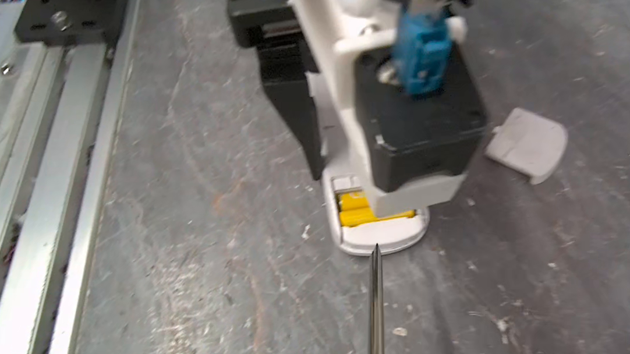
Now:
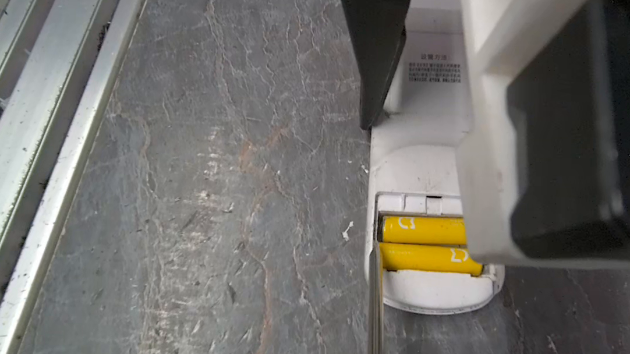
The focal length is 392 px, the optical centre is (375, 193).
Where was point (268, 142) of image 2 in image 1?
[233, 189]
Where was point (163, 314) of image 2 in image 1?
[179, 328]
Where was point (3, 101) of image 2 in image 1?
[20, 218]
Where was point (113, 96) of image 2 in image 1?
[108, 189]
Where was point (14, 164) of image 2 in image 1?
[39, 257]
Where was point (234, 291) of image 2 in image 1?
[230, 296]
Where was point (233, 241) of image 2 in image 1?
[222, 262]
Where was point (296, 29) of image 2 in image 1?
[237, 111]
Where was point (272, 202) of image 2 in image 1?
[245, 229]
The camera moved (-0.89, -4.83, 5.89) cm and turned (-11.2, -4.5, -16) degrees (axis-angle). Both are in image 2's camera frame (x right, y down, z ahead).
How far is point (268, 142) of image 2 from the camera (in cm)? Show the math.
In image 1: (233, 189)
Lens distortion: small
Without the rotation = (233, 189) rotated by (11.2, 4.5, 16) degrees = (280, 78)
Disparity in y = 78 − 142 = -64 px
Pixels from centre = 78 − 193 = -115 px
Depth = (focal length × move down − pixels from centre × move ahead) / disparity = (392 × (-4.83) − (-115) × 5.89) / (-64) = (-1893.36 − (-677.35)) / (-64) = -1216.01 / (-64) = 19.0 cm
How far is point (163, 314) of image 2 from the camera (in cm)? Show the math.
In image 1: (179, 328)
Lens distortion: small, but non-square pixels can throw off triangulation
Depth by eye ≈ 15.5 cm
